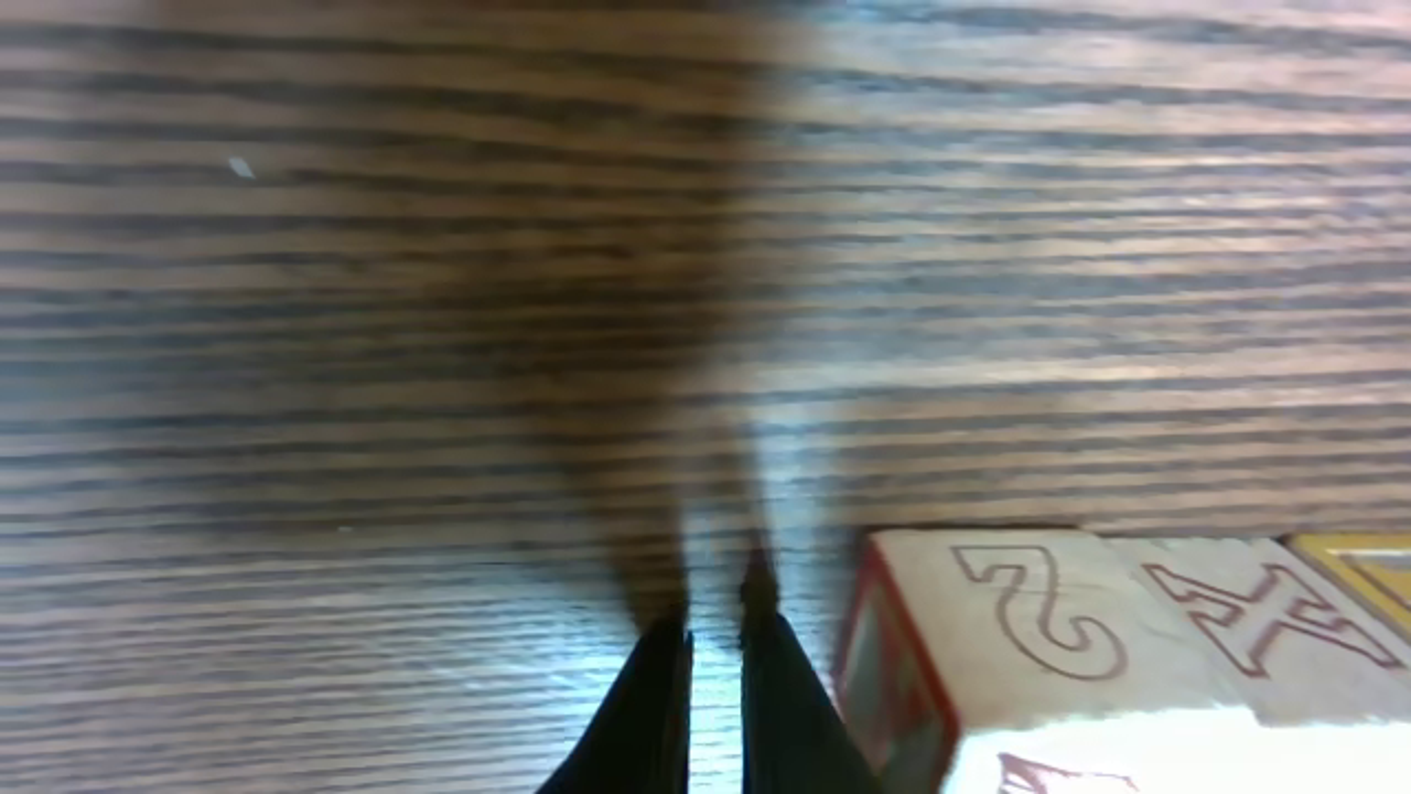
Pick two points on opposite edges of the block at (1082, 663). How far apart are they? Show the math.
Actual span ≈ 4.2 cm
Edges: (841, 660), (1215, 665)
Apparent span = sqrt((1215 - 841)^2 + (665 - 660)^2) = 374 px
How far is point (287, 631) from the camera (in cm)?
8.9
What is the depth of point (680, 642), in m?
0.087
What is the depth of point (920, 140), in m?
0.069
